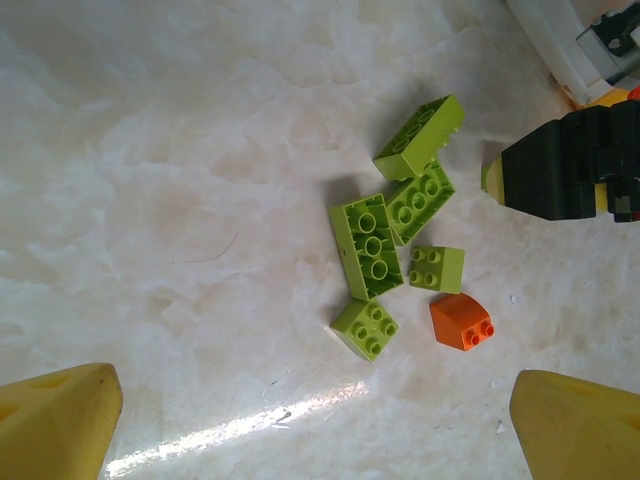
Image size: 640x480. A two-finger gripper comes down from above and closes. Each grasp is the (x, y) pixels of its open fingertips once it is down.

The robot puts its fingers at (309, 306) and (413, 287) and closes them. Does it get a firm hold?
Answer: No

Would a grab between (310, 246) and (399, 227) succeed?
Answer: Yes

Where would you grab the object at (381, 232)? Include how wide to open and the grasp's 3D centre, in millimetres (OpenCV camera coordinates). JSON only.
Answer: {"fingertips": [[318, 251], [397, 244]], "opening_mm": 64, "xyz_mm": [32, 3, 269]}

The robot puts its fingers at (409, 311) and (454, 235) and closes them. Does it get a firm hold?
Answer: Yes

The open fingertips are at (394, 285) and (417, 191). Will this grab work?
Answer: No

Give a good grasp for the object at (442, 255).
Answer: [[404, 313], [446, 221]]

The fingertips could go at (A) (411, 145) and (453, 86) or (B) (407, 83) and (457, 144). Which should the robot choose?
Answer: B

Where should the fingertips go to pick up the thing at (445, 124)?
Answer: [[394, 118], [429, 166]]

